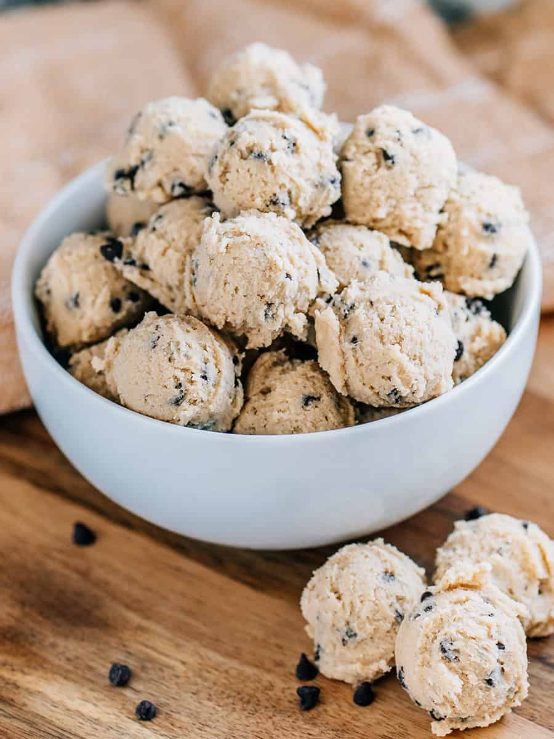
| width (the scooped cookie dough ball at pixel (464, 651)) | 3.5 centimeters |
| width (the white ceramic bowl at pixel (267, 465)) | 12.8 centimeters |
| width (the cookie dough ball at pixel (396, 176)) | 3.3 centimeters |
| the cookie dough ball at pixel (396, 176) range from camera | 38.2 centimeters |
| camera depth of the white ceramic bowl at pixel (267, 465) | 36.0 centimeters |
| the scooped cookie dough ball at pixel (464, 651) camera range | 35.1 centimeters |
